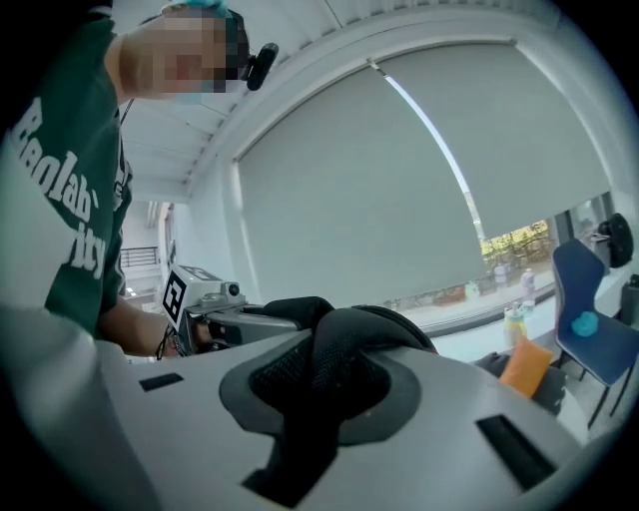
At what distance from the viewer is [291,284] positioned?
1.246 metres

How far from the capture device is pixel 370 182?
2.920 feet

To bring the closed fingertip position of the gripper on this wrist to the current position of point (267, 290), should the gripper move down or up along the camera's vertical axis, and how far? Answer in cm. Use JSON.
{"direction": "down", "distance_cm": 30.3}

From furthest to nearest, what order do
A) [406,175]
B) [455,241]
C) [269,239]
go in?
[269,239]
[406,175]
[455,241]

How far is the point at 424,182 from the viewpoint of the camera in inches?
29.02

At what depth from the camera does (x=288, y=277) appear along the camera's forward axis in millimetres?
1255

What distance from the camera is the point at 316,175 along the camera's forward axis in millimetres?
1075

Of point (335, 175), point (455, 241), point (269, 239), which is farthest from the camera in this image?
point (269, 239)

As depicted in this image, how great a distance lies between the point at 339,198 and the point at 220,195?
1314 millimetres

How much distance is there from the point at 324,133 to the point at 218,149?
1.397 meters

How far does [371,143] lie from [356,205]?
455 mm

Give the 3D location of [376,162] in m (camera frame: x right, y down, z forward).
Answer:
(0.354, -0.600, 0.859)

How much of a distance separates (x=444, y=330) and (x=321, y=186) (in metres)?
1.342

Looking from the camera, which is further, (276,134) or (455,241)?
(276,134)

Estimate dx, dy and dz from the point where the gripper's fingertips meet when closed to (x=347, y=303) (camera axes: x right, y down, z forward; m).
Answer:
(0.184, 0.291, 0.903)

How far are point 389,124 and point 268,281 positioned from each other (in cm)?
162.3

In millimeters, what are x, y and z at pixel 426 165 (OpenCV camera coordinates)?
(625, -535, 718)

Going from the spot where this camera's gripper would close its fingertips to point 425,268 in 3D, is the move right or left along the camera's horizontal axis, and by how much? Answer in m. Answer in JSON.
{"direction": "right", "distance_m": 0.603}

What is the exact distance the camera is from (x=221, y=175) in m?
1.397

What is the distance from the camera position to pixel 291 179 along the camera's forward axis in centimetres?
118.9

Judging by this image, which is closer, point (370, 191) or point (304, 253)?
point (370, 191)

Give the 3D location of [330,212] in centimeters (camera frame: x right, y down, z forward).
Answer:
(6.0, -29.8, 103.6)

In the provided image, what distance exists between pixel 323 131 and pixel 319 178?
1.396 ft

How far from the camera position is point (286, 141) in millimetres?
1202

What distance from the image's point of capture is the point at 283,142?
1221mm

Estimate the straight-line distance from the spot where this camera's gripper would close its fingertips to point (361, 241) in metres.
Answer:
0.890

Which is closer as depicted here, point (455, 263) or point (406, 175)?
point (455, 263)
